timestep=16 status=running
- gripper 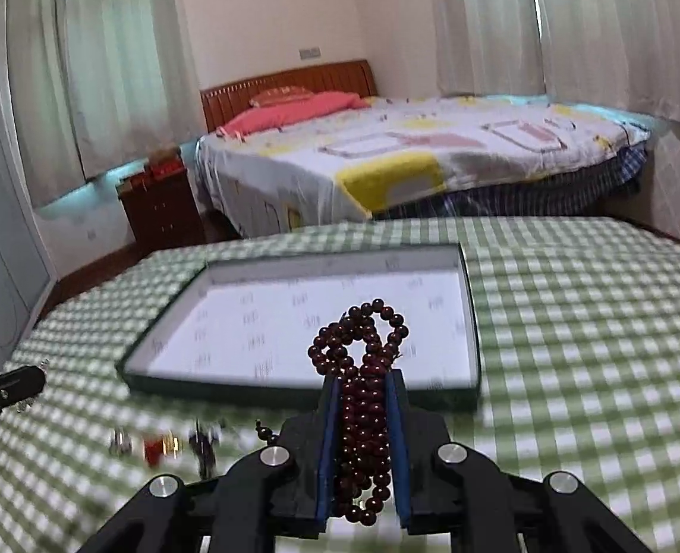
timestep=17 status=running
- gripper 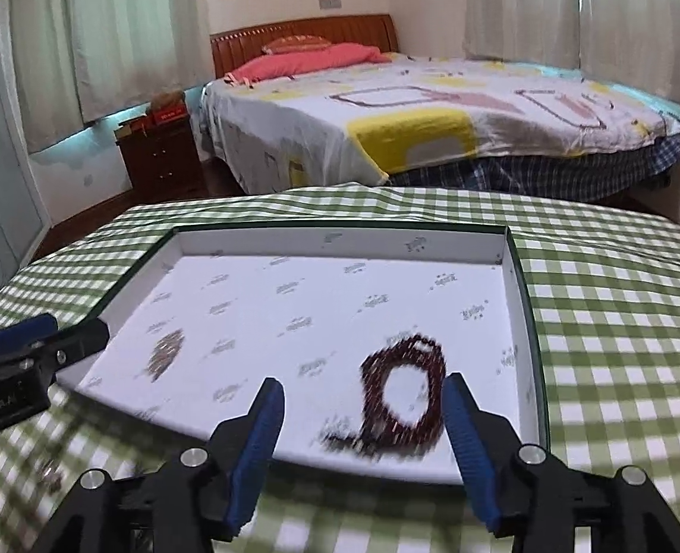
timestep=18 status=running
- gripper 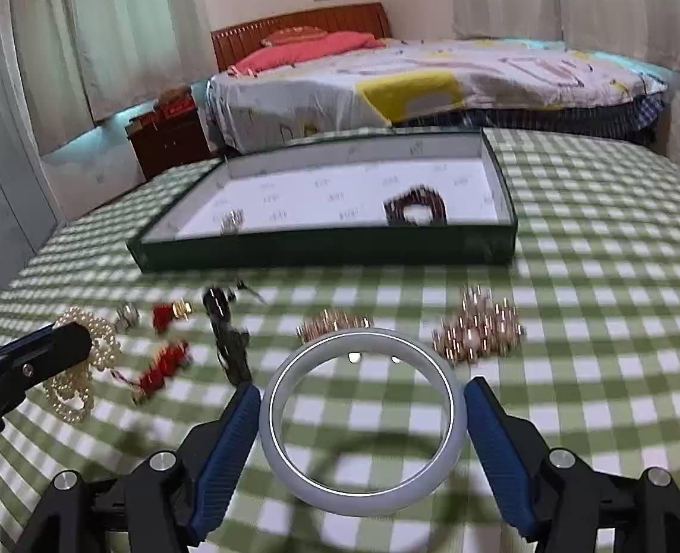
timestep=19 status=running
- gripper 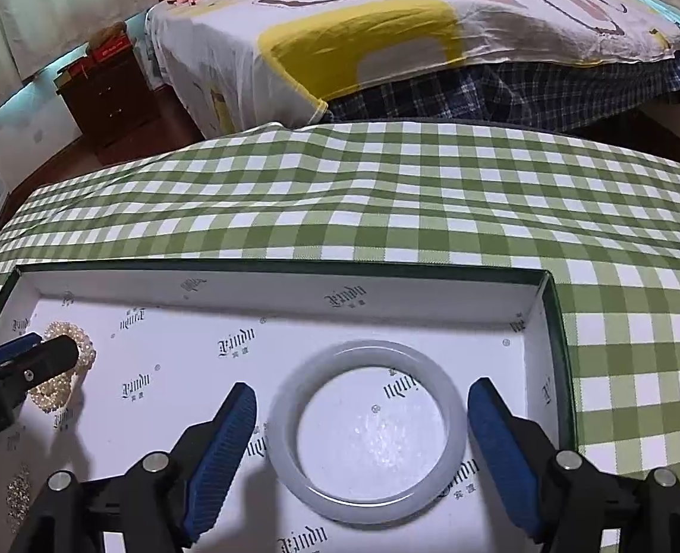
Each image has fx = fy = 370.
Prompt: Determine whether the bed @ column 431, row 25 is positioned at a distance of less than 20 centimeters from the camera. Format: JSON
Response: {"answer": false}

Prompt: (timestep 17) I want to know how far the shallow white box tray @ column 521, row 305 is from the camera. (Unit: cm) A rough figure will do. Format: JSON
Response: {"answer_cm": 21}

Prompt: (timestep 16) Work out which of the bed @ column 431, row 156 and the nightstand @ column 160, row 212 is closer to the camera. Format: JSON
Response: {"answer": "bed"}

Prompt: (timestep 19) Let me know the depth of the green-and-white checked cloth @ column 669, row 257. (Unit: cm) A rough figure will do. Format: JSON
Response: {"answer_cm": 14}

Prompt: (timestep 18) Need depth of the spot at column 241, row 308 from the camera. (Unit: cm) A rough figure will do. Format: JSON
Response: {"answer_cm": 25}

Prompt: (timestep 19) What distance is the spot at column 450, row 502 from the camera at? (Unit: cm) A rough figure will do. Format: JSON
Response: {"answer_cm": 10}

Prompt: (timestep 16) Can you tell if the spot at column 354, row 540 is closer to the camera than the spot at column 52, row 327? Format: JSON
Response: {"answer": true}

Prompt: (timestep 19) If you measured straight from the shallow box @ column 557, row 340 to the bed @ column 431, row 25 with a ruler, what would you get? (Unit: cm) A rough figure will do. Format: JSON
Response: {"answer_cm": 35}

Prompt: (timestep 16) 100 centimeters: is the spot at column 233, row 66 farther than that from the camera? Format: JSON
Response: {"answer": true}

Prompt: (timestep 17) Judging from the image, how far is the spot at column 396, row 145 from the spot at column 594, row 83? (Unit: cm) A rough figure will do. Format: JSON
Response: {"answer_cm": 133}

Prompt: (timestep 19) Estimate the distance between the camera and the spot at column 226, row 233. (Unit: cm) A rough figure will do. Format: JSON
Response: {"answer_cm": 19}

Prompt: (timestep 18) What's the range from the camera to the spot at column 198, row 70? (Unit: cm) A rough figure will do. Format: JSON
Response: {"answer_cm": 200}

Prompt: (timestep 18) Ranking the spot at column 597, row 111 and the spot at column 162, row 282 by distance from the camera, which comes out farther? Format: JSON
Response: {"answer": "spot at column 597, row 111"}

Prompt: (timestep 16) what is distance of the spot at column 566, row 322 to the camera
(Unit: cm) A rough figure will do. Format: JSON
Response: {"answer_cm": 29}

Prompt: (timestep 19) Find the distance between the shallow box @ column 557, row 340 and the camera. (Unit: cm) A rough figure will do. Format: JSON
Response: {"answer_cm": 10}

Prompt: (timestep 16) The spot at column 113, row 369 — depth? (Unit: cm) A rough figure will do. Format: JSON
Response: {"answer_cm": 36}

